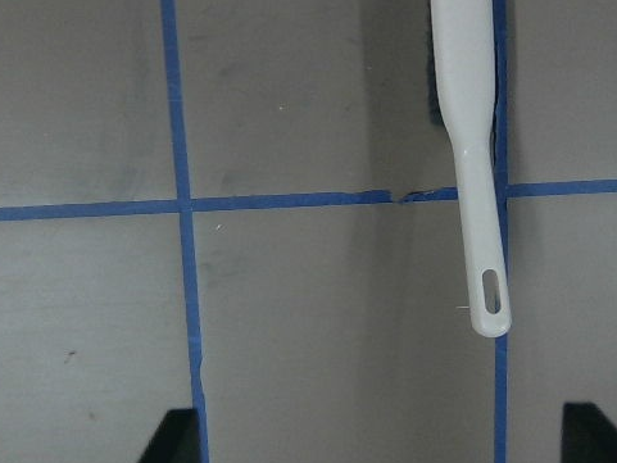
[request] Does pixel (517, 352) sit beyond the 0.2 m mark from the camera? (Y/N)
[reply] Y
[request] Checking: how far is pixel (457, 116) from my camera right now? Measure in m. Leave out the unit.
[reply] 0.382
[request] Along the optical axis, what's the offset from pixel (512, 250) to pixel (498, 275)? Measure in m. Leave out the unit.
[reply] -0.083
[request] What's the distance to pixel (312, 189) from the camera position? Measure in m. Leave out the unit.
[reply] 0.444
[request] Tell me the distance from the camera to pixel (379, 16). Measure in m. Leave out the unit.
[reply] 0.421
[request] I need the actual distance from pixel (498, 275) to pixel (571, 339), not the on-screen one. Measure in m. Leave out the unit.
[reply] 0.145
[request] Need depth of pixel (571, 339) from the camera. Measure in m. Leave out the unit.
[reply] 0.467
